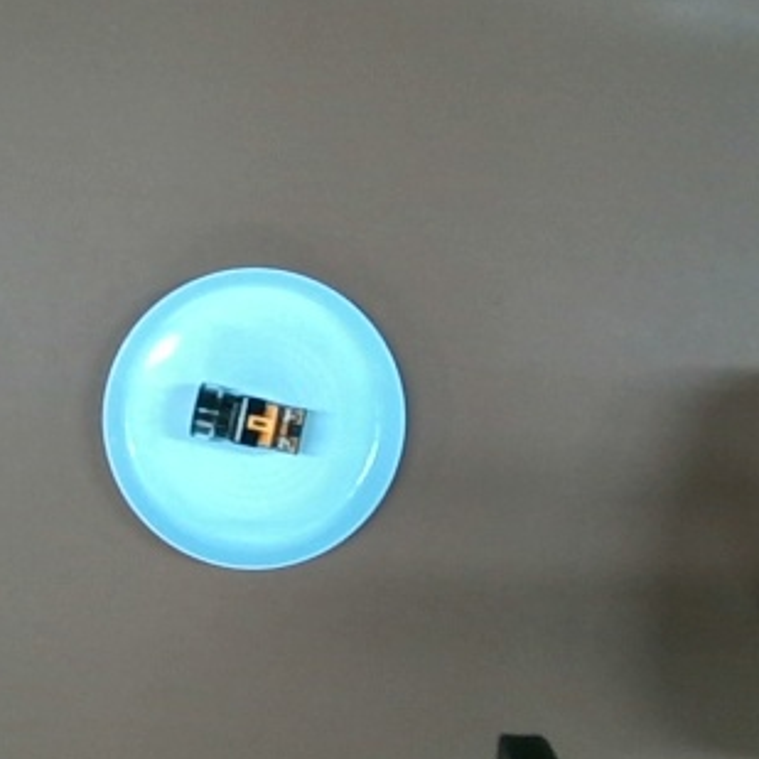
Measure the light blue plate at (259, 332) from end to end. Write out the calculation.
True size ≈ 18.6 cm
Endpoints: (254, 268), (254, 568)
Apparent size = 568 - 268 = 300 px
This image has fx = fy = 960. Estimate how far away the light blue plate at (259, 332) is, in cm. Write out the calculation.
Depth = focal length * true size / apparent size = 960 * 18.6 / 300 = 59.5 cm
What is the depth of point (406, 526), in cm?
61.5
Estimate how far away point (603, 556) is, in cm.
62.1
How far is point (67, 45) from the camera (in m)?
0.591
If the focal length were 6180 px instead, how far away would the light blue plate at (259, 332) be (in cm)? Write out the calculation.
Depth = focal length * true size / apparent size = 6180 * 18.6 / 300 = 383.2 cm
